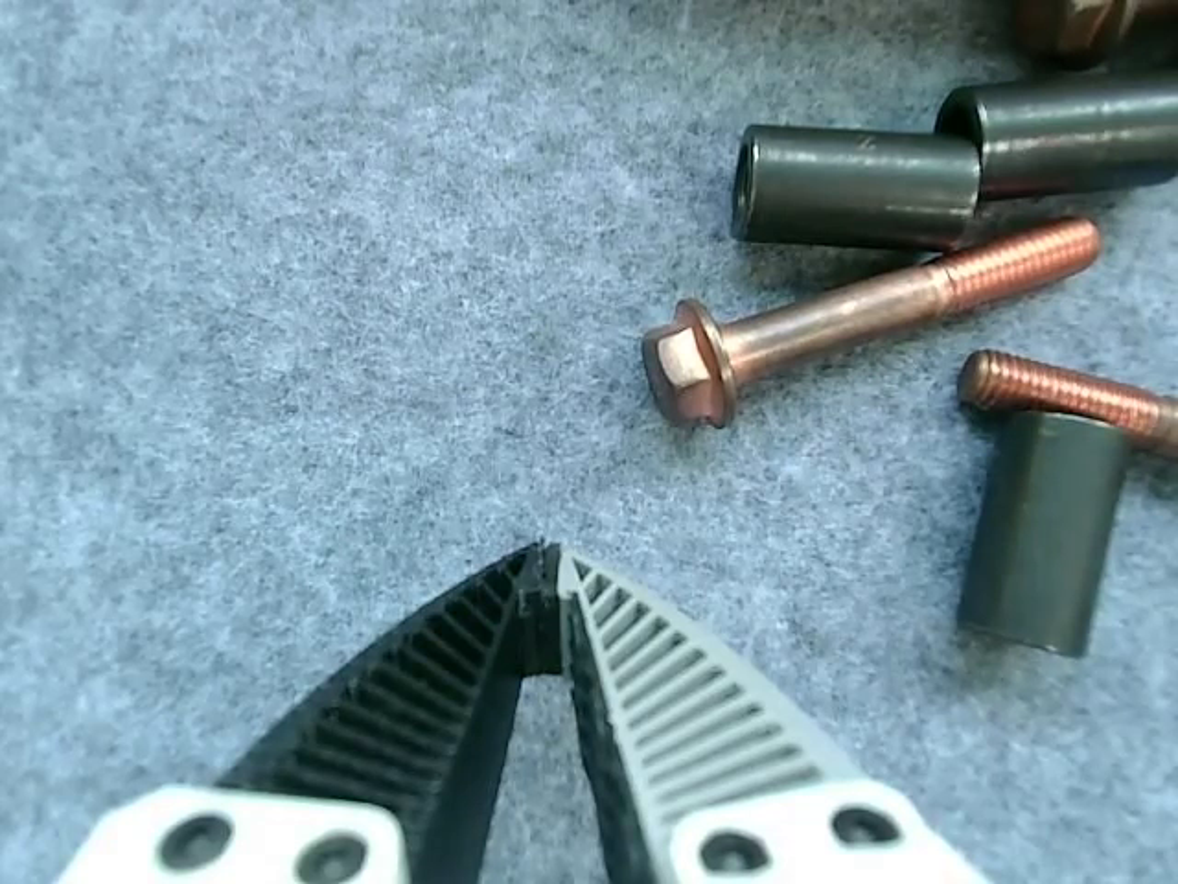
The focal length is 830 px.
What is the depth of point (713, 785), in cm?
8.0
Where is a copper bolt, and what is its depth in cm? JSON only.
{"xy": [867, 323], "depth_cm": 12.5}
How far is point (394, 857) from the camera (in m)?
0.069
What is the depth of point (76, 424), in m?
0.133
